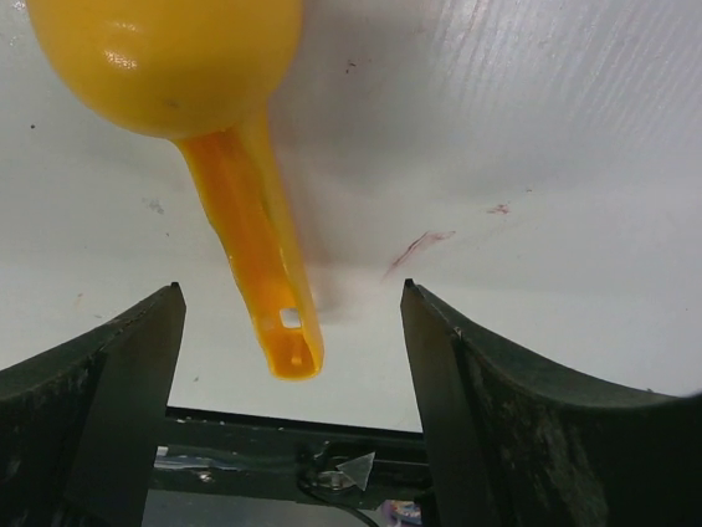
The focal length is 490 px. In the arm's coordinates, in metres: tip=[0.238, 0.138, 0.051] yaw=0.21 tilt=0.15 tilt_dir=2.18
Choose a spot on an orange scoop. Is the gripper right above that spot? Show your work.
Orange scoop: at (168, 29)
Spot straight below the gripper: (295, 263)
Offset right in the image ≈ -0.019 m
Offset up in the image ≈ 0.083 m
Image right, in the arm's axes = (cos(yaw), sin(yaw)) = (cos(0.21), sin(0.21)) = (0.978, 0.208)
Image up, in the arm's axes = (-sin(yaw), cos(yaw)) = (-0.208, 0.978)
Move = offset right * image right + offset up * image up = -0.019 * (0.978, 0.208) + 0.083 * (-0.208, 0.978) = (-0.036, 0.077) m
New position = tip + move = (0.238, 0.138) + (-0.036, 0.077) = (0.202, 0.215) m
Distance to move = sqrt((-0.036)^2 + 0.077^2) = 0.085 m
Lined up (within 0.02 m)? 0.085 >= 0.02, so no
